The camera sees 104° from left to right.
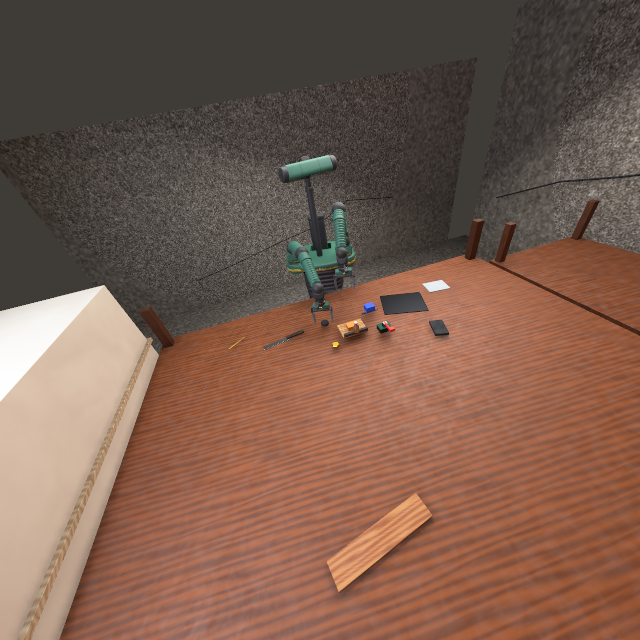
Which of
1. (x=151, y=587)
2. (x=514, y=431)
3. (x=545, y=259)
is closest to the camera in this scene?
(x=151, y=587)

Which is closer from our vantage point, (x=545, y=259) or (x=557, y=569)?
(x=557, y=569)

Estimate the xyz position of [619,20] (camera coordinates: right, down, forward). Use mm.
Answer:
(2179, -2179, 1825)

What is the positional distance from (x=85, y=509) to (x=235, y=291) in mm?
3188

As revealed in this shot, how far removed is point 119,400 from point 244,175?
2827 millimetres

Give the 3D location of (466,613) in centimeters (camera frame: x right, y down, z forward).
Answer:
(40.9, 81.9, 70.0)

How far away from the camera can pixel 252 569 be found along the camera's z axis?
839mm

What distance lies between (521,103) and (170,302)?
4.86m

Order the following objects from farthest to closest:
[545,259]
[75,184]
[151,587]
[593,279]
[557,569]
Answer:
[75,184], [545,259], [593,279], [151,587], [557,569]

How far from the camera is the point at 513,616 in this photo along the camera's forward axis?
68.4cm

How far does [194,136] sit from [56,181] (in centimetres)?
152.4

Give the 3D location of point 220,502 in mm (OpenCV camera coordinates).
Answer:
(-400, 734, 1009)

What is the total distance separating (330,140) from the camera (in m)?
3.12

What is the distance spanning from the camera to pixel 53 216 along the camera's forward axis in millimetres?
2820

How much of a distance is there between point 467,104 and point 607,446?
13.642 feet

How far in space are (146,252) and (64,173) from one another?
3.316ft

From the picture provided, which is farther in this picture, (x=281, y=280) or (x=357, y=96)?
(x=281, y=280)

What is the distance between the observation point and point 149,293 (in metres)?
3.58

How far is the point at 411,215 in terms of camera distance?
3986 millimetres

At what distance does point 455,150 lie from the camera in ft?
11.81

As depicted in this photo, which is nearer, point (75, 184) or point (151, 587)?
point (151, 587)

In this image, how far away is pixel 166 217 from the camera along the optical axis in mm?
3115

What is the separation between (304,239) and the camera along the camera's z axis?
147.23 inches
